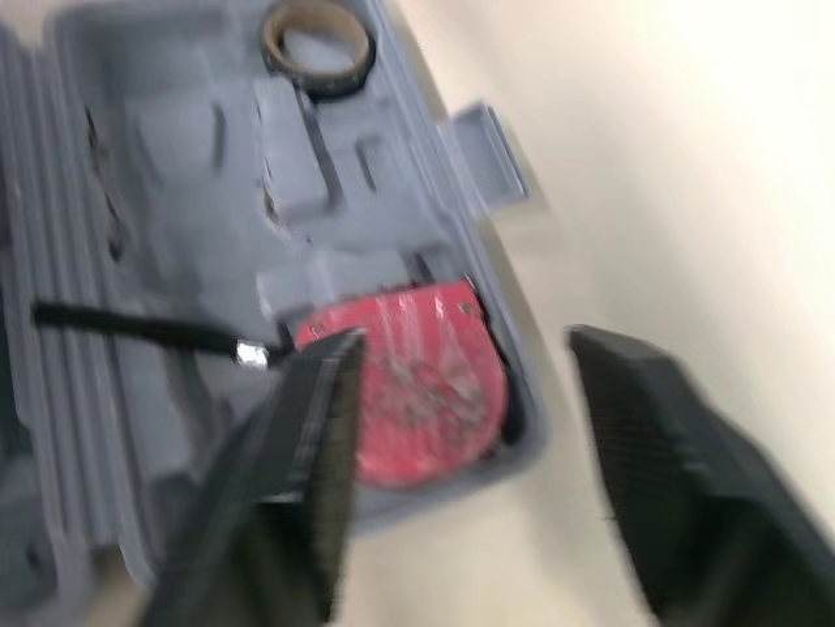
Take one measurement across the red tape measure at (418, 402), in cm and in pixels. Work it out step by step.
Actual size ≈ 5.7 cm
Edge pixels: (377, 293), (446, 475)
Size in pixels = sqrt((446 - 377)^2 + (475 - 293)^2) = 195 px
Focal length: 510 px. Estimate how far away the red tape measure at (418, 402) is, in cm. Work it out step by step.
Distance from the camera = focal length * actual size / size in pixels = 510 * 5.7 / 195 = 14.9 cm
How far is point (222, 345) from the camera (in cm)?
15.2
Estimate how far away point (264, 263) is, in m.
0.163
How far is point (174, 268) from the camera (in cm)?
15.9
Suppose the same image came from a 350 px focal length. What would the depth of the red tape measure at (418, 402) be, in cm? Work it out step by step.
Distance from the camera = focal length * actual size / size in pixels = 350 * 5.7 / 195 = 10.2 cm
